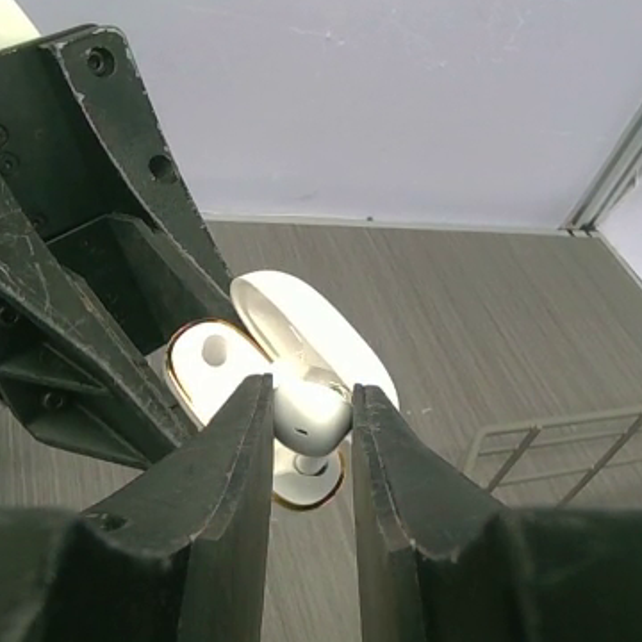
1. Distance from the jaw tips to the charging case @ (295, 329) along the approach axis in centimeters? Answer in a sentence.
In the gripper's forward direction, the gap from the tips to the charging case measures 1.9 cm.
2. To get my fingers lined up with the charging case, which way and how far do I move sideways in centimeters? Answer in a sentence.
The off-center distance of the charging case from the gripper centerline is 0.4 cm to the left.
